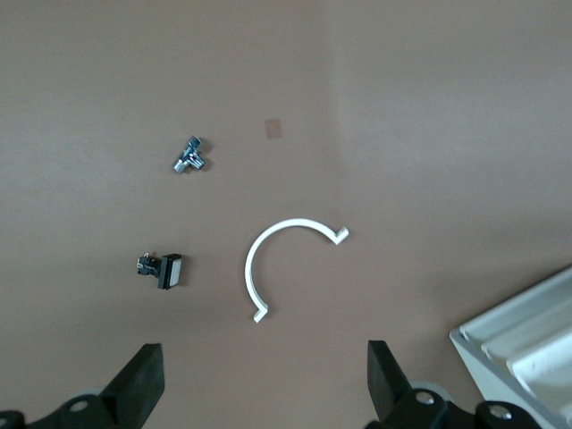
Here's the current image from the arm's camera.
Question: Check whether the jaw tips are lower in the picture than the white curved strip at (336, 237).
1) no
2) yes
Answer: 2) yes

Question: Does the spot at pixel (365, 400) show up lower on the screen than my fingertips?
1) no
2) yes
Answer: 2) yes

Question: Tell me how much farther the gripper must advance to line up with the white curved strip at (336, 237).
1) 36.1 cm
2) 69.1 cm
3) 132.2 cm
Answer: 1) 36.1 cm

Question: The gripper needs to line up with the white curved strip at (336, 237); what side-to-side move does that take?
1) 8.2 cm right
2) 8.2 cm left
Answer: 1) 8.2 cm right

